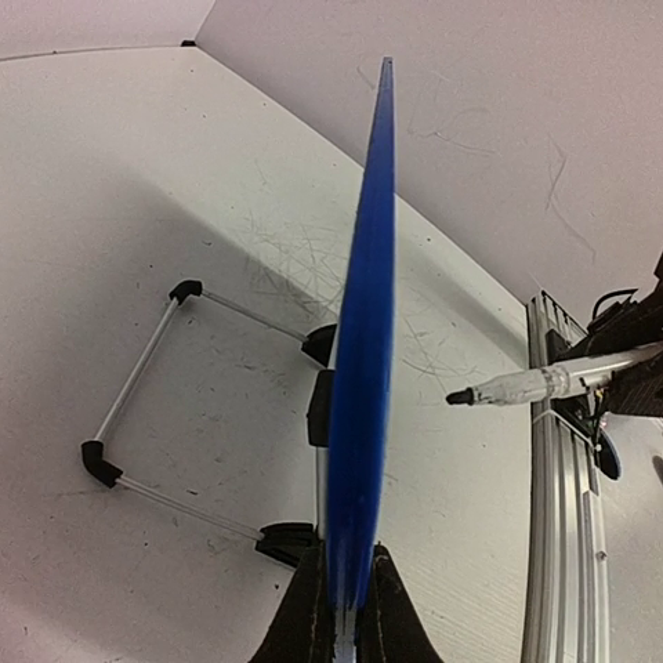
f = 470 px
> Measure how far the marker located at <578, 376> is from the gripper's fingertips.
3.1 in
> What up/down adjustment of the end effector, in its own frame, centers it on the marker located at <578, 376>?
up: 0.8 in
